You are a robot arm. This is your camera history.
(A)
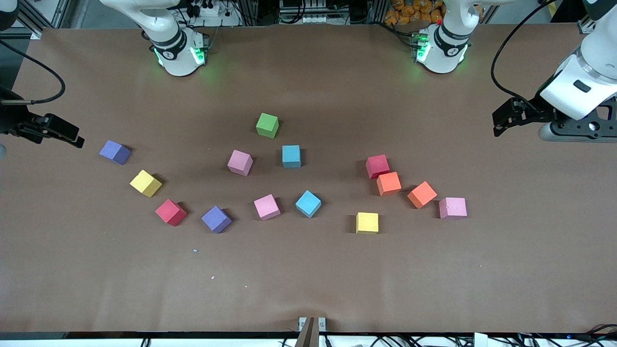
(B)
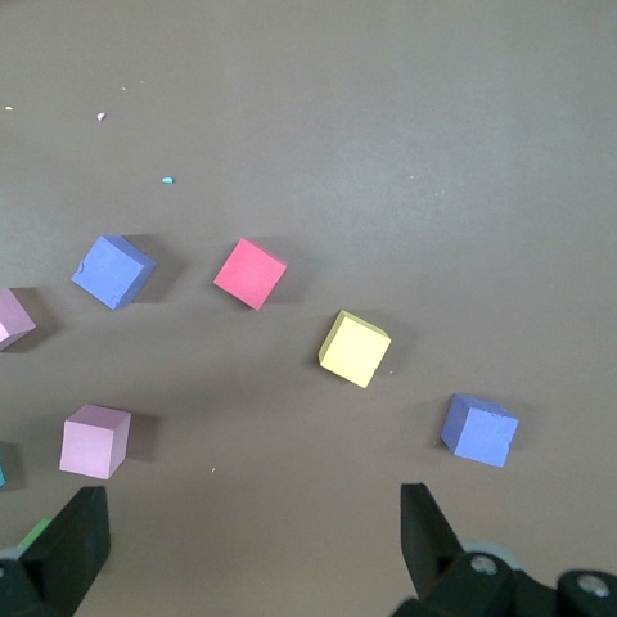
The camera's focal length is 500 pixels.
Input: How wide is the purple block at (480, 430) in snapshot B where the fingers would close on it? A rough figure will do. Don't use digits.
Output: Eight centimetres.
